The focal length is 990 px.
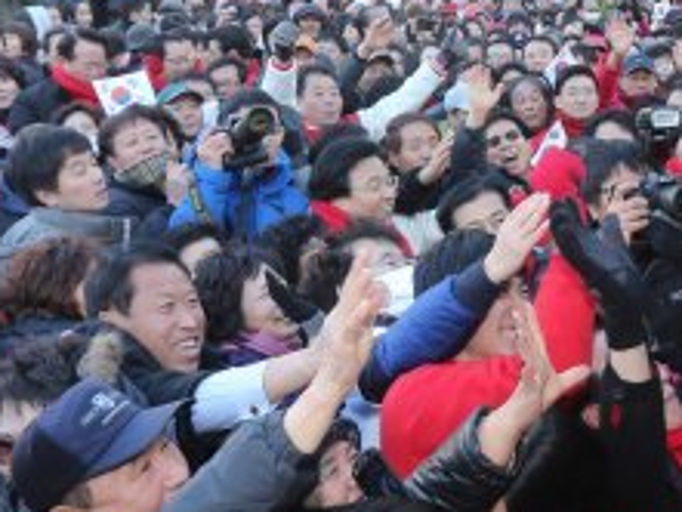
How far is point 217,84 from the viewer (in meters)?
7.31

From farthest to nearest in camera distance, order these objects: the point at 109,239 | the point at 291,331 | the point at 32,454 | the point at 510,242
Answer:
the point at 109,239
the point at 291,331
the point at 510,242
the point at 32,454

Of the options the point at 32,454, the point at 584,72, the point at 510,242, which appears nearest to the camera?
the point at 32,454

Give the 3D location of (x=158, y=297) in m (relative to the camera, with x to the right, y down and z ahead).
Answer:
(-0.51, 0.13, 3.09)

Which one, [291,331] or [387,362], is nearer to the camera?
[387,362]

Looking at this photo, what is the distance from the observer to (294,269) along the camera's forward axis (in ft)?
13.1

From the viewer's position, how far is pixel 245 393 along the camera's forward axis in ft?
8.61

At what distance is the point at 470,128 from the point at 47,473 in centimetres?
421

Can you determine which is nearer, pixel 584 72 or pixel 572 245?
pixel 572 245

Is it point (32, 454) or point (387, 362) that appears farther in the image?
point (387, 362)

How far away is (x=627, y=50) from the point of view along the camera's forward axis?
8.58 meters

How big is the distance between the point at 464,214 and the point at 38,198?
1876mm

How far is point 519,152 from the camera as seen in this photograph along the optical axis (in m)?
5.29

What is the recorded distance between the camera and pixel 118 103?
555cm

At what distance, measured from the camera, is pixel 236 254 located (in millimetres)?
3709

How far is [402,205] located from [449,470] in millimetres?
3169

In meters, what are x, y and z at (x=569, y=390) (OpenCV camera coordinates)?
(0.46, 0.27, 1.95)

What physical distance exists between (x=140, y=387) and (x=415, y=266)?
90 cm

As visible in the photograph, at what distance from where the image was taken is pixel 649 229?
10.4 ft

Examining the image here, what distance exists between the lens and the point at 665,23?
39.9 ft

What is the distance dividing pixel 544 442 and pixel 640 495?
0.31 metres

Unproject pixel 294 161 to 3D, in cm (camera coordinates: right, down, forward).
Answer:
(-22, -52, 571)

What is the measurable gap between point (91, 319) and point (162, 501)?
4.15 ft
